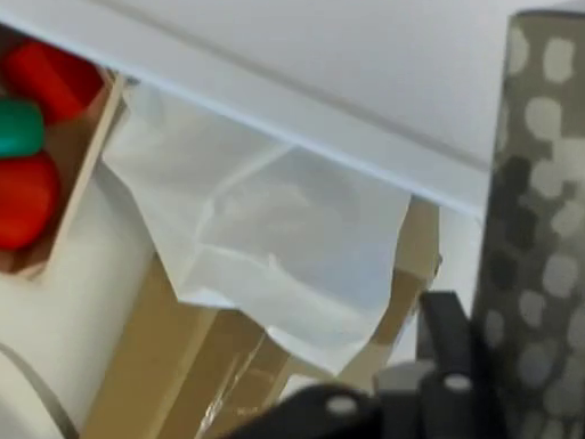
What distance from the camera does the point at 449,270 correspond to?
48.3 cm

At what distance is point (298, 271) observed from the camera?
41.6 cm

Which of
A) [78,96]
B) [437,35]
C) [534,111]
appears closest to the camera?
[534,111]

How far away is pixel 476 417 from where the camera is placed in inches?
4.57

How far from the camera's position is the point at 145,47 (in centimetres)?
32.1

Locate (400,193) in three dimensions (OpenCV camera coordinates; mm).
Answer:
(53, -13, 405)

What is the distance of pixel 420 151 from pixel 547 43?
24.2 centimetres

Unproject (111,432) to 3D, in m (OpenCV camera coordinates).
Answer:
(-0.104, 0.122, 0.477)

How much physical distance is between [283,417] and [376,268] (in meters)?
0.30

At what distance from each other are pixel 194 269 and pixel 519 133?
0.31 m

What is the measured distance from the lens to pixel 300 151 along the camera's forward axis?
16.71 inches

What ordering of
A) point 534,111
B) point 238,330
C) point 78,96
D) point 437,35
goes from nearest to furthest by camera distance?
1. point 534,111
2. point 437,35
3. point 78,96
4. point 238,330

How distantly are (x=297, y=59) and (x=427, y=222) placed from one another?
12.7 cm

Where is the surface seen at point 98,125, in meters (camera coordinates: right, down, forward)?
(-0.091, -0.044, 0.397)

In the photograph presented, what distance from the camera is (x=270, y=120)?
0.34m

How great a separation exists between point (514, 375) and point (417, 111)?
0.23m

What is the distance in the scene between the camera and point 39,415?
51.9 centimetres

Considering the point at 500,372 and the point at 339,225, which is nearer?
the point at 500,372

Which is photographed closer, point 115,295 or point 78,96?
point 78,96

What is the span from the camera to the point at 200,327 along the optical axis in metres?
0.45

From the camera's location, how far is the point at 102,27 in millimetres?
314

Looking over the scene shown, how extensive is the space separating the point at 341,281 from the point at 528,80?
0.982 feet

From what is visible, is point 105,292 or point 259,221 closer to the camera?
point 259,221
